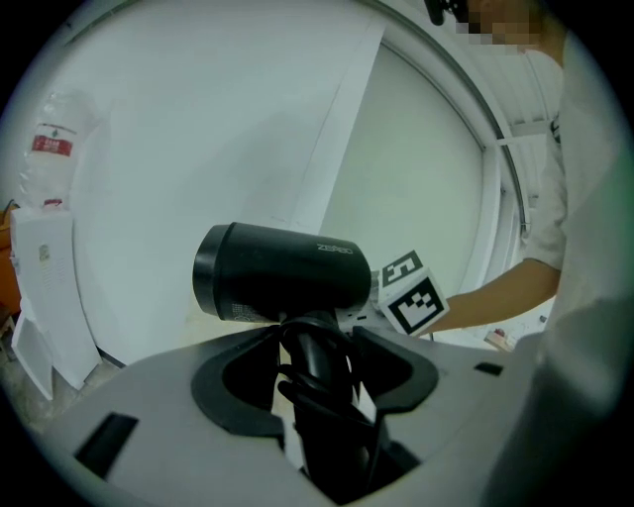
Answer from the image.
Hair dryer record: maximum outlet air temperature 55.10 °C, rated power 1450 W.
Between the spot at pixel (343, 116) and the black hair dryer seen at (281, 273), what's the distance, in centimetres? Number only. 57.9
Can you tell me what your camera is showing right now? A black hair dryer is held up in front of a pale wall, with a person in a light-coloured shirt at the right and a white cube with black square markers beside it.
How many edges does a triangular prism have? A triangular prism has nine edges.
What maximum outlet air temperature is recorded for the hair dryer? The recorded maximum outlet air temperature is 55.10 °C.
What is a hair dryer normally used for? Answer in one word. Drying
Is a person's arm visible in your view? Yes, on the right.
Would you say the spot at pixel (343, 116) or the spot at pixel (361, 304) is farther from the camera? spot at pixel (343, 116)
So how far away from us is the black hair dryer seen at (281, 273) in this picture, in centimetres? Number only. 10.7
